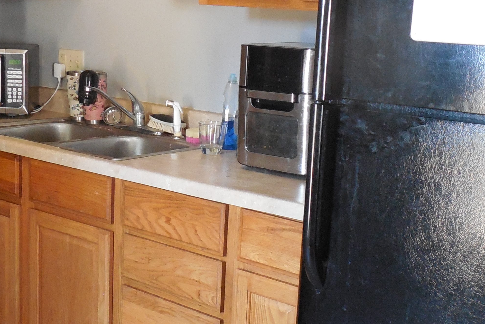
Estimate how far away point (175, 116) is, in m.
3.108
